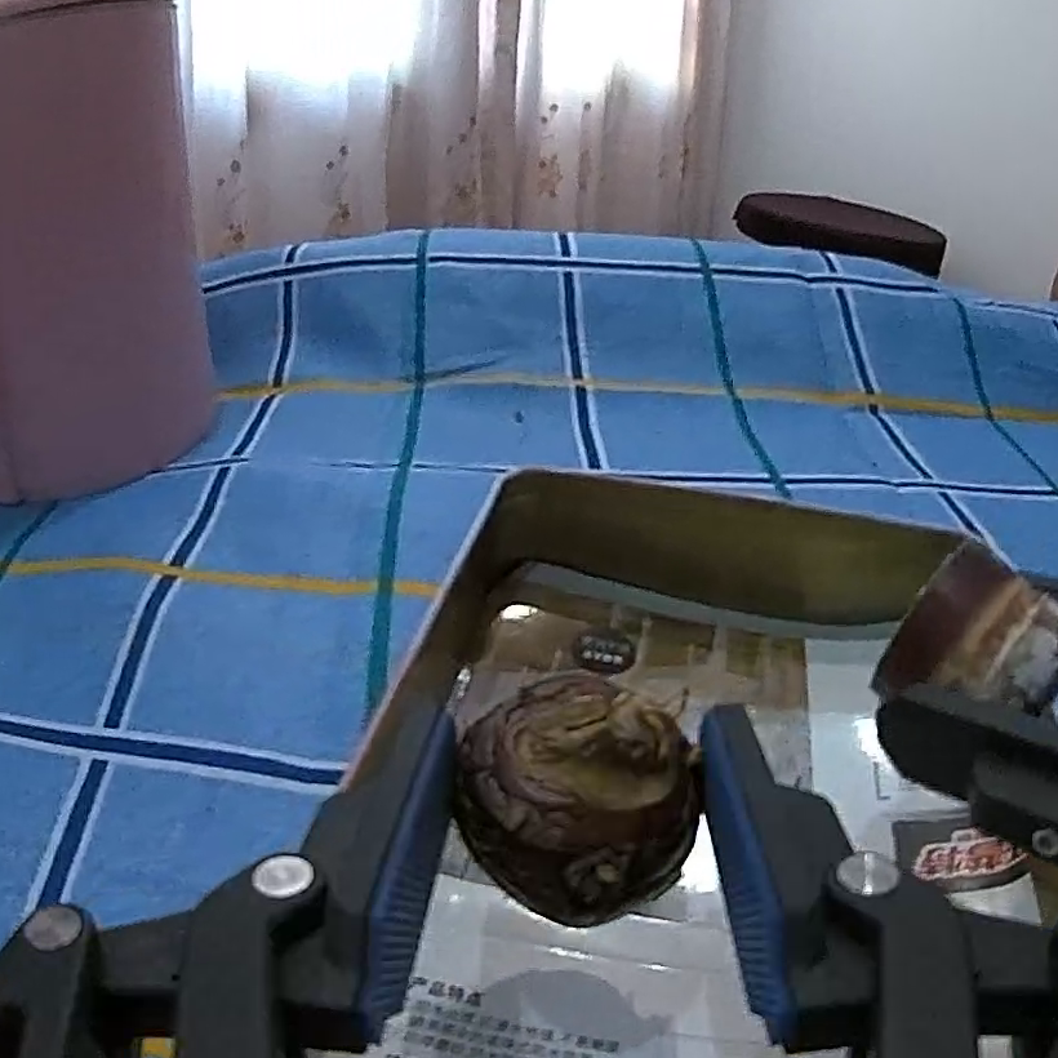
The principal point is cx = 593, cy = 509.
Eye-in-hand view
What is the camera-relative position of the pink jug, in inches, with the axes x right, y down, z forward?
-8.0, -4.6, 9.6
